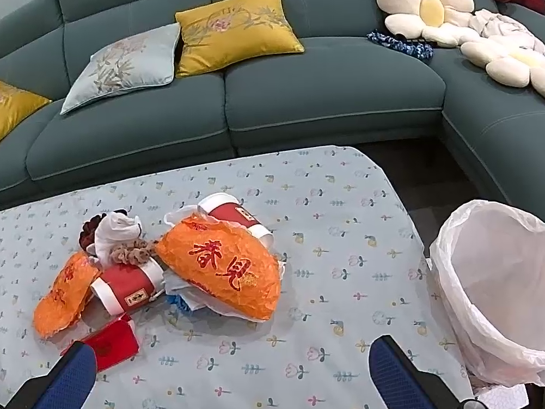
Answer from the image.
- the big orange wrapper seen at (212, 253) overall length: 5.5 inches.
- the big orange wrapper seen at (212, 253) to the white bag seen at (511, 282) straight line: 19.7 inches.
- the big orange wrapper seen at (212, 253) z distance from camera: 14.3 inches.
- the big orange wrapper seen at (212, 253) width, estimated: 3.2 inches.
